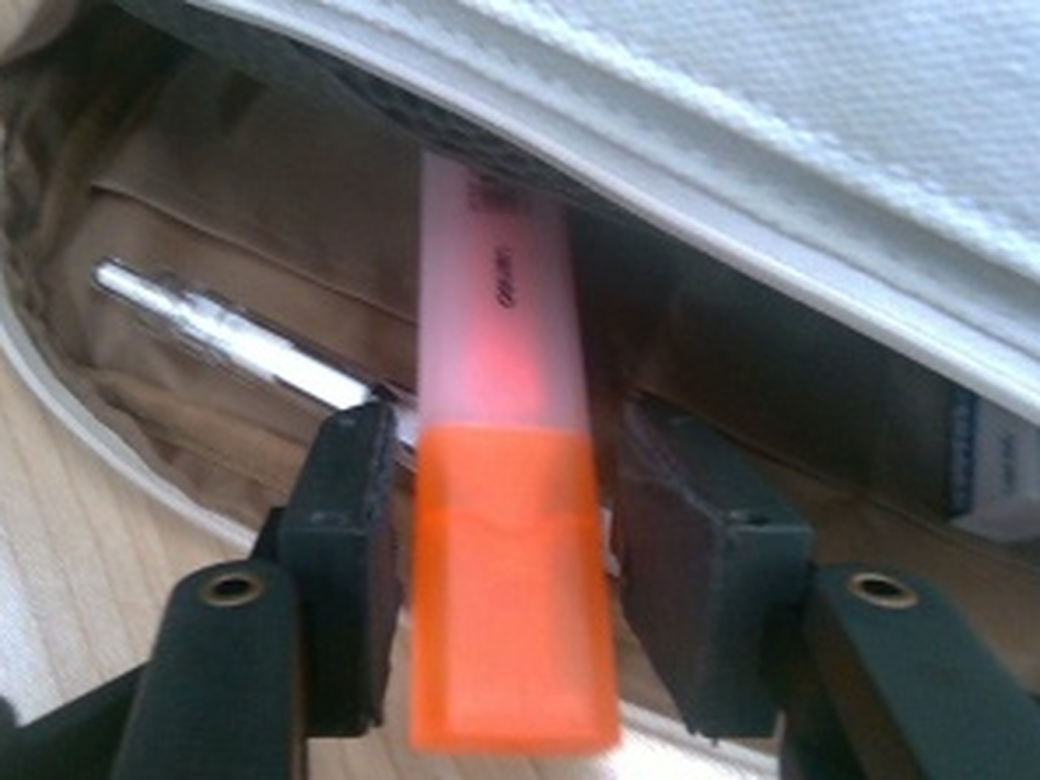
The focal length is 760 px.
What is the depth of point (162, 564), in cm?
13.1
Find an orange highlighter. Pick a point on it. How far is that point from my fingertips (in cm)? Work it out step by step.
Where the fingertips would meet: at (500, 463), depth: about 11.2 cm
Orange highlighter: at (516, 673), depth: about 7.4 cm
Ahead = object depth - fingertip depth = 7.4 - 11.2 = -3.8 cm
Right of the fingertips: about -0.1 cm
Down from the fingertips: about 1.8 cm
Distance = sqrt(ahead^2 + right^2 + down^2) = sqrt((-3.8)^2 + (-0.1)^2 + 1.8^2) = 4.2 cm
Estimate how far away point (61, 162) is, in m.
0.14
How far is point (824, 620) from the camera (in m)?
0.06
